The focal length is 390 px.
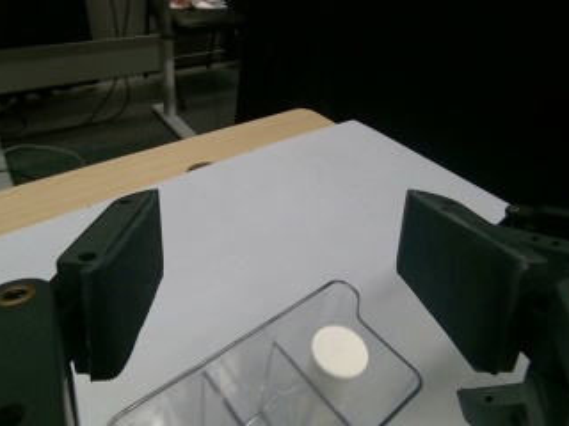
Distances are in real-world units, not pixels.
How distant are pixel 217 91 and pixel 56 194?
178.3cm

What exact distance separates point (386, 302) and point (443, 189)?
206 millimetres

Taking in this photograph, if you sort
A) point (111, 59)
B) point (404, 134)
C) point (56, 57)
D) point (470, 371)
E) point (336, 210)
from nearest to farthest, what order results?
1. point (470, 371)
2. point (336, 210)
3. point (404, 134)
4. point (56, 57)
5. point (111, 59)

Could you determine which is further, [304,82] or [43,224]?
[304,82]

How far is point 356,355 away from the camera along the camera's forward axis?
18.6cm

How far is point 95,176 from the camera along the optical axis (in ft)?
1.420

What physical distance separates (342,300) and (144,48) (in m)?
1.656

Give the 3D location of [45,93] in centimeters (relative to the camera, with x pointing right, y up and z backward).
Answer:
(-114.1, 57.4, -175.3)

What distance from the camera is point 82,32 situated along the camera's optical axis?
1.577 m

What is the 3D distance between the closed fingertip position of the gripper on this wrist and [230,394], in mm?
107

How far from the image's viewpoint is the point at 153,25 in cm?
178.6

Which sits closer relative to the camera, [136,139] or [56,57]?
[56,57]

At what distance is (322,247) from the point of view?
0.369m

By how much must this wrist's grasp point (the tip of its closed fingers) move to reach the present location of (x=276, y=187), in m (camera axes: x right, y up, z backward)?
(-0.011, 0.031, -0.317)

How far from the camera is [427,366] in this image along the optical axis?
0.292 m

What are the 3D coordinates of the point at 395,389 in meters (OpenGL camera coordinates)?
(0.055, -0.088, -0.196)

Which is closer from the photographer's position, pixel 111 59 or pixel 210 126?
pixel 111 59

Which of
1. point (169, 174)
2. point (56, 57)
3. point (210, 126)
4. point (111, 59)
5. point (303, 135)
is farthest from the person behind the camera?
point (210, 126)

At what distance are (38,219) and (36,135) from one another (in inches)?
56.26

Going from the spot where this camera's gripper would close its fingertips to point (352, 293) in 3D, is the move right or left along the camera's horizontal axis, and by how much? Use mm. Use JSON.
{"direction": "right", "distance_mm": 33}

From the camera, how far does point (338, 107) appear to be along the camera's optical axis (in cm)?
123.0

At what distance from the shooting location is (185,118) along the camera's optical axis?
1.787 metres

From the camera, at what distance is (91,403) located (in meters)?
0.232

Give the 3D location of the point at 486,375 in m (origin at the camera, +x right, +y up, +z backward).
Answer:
(0.148, -0.120, -0.294)

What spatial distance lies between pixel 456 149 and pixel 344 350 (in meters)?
0.860

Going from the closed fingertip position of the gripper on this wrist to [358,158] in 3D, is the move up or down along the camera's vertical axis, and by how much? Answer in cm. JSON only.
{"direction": "up", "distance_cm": 7.1}

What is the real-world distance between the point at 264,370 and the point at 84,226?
9.47 inches
